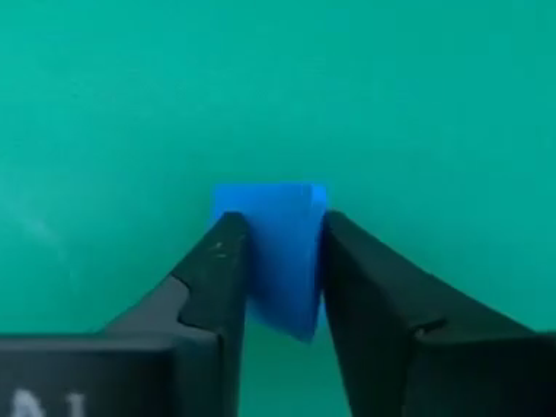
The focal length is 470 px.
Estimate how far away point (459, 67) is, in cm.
12.1
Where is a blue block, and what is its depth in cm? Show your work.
Position in the image: (283, 207)
Endpoints: (269, 184), (269, 324)
Size in pixels = 324 − 184 = 140 px
Physical size ≈ 2.8 cm
Depth = focal length × physical size / size in pixels = 470 × 2.8 / 140 = 9.4 cm
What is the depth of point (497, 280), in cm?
11.8
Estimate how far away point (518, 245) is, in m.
0.118
